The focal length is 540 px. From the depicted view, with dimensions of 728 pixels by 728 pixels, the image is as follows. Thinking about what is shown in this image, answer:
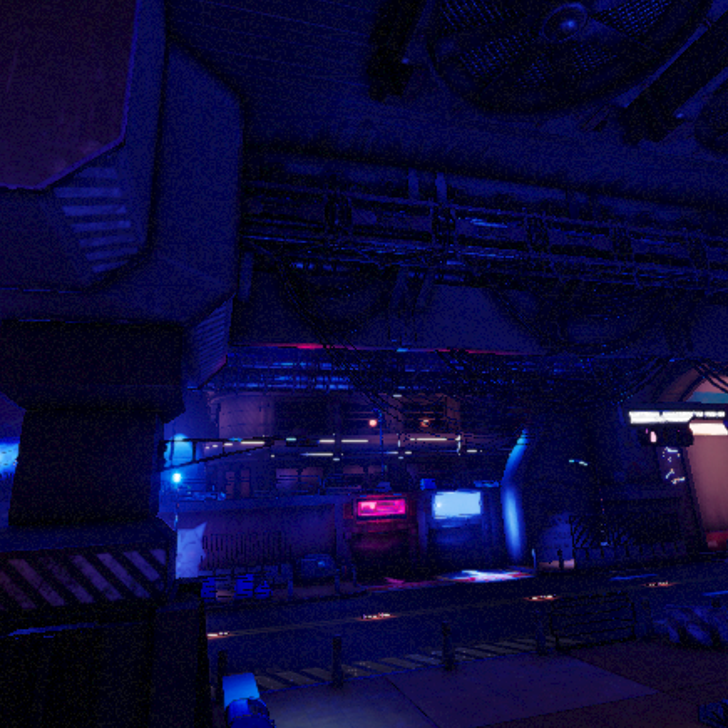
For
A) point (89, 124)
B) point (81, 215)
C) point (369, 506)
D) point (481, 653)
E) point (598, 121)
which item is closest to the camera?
point (89, 124)

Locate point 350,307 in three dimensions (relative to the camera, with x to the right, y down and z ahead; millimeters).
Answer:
(-363, -1682, 15263)

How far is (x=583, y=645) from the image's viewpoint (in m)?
15.2

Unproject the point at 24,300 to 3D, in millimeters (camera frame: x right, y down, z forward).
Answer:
(-5369, -1042, 8585)

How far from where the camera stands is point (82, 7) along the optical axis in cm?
623

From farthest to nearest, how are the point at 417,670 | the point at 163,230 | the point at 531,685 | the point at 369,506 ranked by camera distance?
the point at 369,506
the point at 417,670
the point at 531,685
the point at 163,230

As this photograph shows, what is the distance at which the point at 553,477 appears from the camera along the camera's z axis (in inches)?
1422

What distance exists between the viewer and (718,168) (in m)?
14.7

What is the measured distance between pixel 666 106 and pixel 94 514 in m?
14.0

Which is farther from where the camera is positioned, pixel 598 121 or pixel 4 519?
pixel 4 519

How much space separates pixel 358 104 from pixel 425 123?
5.70ft

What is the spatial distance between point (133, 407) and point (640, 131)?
39.9 ft

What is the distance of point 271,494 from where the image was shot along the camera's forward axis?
33268mm

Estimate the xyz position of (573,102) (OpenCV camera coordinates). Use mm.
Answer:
(4339, -5428, 10612)

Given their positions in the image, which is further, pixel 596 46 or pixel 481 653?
pixel 481 653

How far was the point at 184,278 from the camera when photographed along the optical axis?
30.9 feet

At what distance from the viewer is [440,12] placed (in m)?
8.84

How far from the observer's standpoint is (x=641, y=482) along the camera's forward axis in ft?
113

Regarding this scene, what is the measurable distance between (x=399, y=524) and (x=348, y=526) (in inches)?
135

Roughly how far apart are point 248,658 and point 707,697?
1211cm

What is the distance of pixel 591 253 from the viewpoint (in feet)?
44.9

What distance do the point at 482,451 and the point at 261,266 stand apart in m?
32.2

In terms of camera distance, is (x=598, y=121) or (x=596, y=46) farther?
(x=598, y=121)
